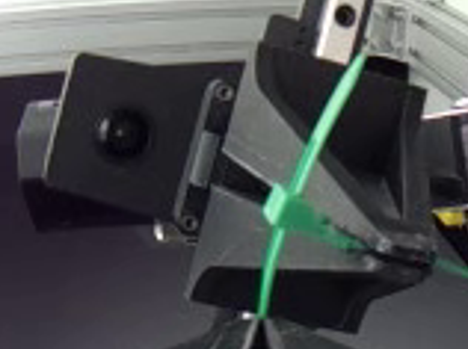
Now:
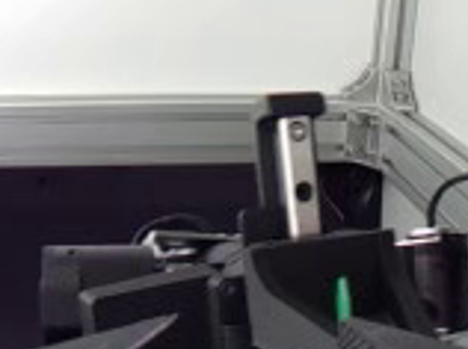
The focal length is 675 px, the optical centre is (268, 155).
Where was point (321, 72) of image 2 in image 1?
out of view
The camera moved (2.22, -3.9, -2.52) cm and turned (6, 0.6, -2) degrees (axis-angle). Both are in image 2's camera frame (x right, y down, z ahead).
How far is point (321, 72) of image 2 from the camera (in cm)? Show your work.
Same point in image 1: out of view, so can't triangulate
Estimated depth ≈ 85.3 cm
